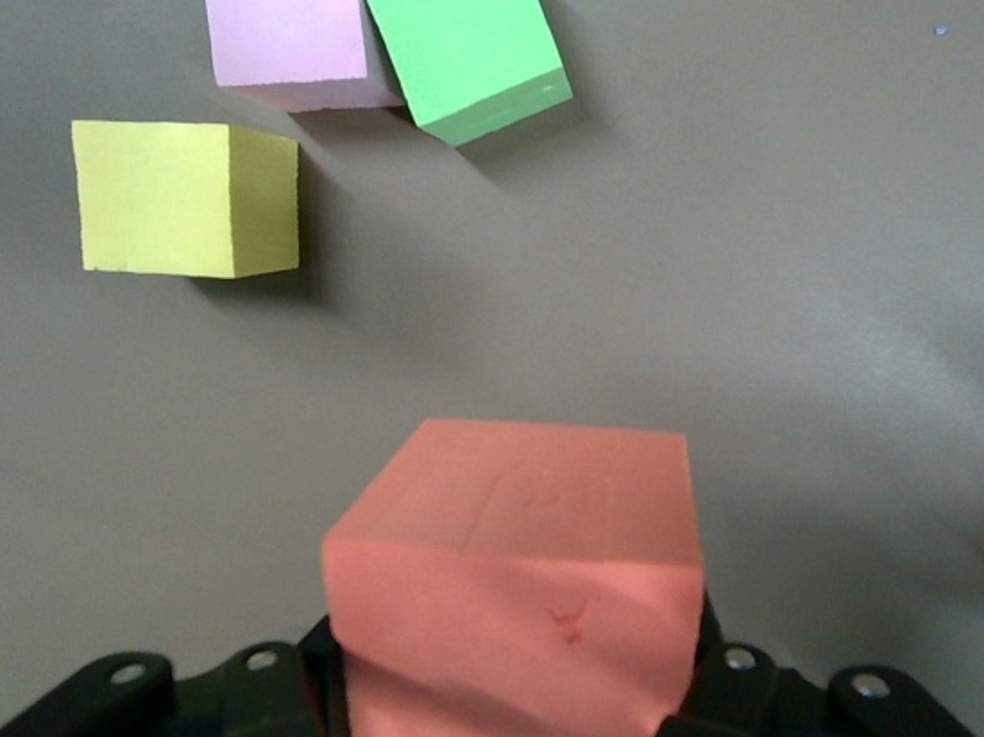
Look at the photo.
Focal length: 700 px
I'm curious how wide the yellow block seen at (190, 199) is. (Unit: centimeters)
I'd estimate 5.9 centimeters.

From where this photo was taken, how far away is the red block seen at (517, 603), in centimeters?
Estimated at 11.1 centimeters.

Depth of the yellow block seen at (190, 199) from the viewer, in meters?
Estimated at 0.272 meters.

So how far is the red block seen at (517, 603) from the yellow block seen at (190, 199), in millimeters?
Roughly 238 millimeters.

